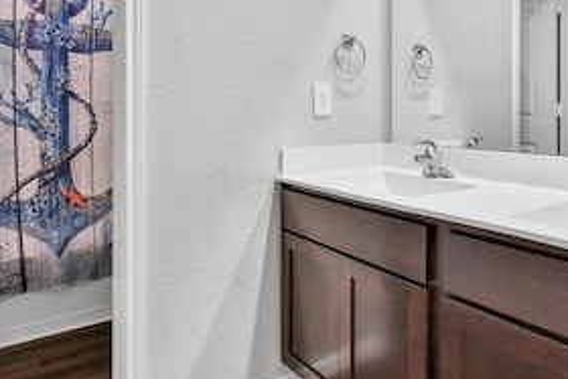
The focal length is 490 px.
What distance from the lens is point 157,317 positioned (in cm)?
171

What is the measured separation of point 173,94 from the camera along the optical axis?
1.61 meters

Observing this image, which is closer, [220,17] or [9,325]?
[220,17]

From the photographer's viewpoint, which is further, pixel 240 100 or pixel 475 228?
pixel 240 100

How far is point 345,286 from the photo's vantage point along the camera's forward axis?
1543 millimetres

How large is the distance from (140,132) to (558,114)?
51.3 inches

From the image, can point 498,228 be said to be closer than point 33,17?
Yes

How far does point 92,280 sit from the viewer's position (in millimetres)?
2678

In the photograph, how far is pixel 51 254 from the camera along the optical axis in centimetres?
256

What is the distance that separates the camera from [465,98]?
1.76 metres

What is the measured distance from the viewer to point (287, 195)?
1840 millimetres

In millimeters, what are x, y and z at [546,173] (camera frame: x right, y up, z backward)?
(835, 55, -1462)

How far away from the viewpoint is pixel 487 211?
1.16m

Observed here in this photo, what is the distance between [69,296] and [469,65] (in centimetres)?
218

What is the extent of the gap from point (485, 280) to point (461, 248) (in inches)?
3.5

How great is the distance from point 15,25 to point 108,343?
150 centimetres

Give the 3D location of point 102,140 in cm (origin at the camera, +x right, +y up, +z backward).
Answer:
(-86, 27, -258)

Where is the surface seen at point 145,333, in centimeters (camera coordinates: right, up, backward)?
(-40, -41, -168)

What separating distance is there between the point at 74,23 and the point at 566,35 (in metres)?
2.16

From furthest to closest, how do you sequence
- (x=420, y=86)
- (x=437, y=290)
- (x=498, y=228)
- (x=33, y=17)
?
(x=33, y=17) > (x=420, y=86) > (x=437, y=290) > (x=498, y=228)

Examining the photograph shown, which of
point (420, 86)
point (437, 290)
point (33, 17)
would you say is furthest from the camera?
point (33, 17)

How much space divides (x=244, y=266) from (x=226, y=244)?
116 mm

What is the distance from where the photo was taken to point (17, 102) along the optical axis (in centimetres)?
237
